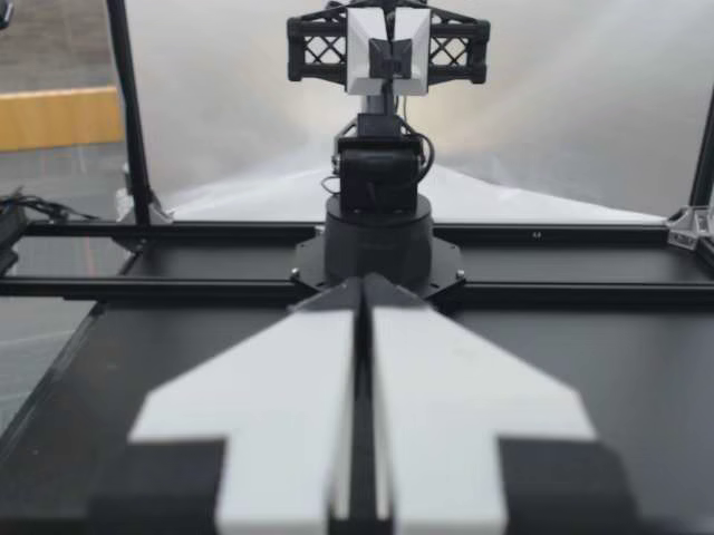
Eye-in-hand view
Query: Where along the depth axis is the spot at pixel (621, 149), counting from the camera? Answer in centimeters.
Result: 83
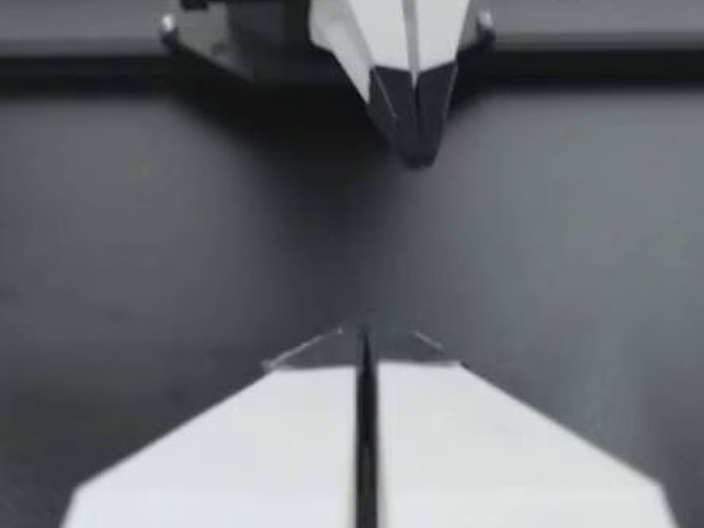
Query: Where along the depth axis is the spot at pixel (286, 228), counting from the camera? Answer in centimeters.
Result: 46
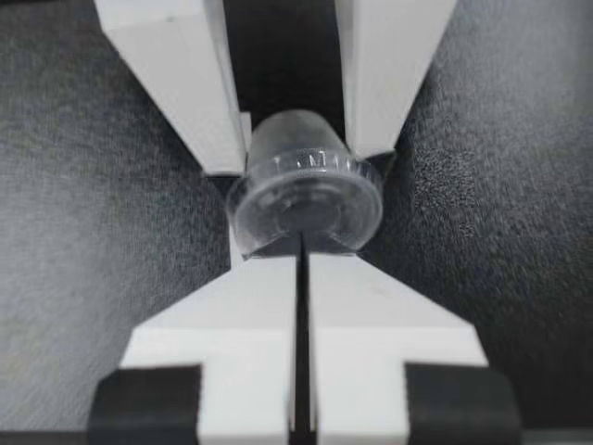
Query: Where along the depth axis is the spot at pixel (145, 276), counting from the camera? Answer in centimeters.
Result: 19
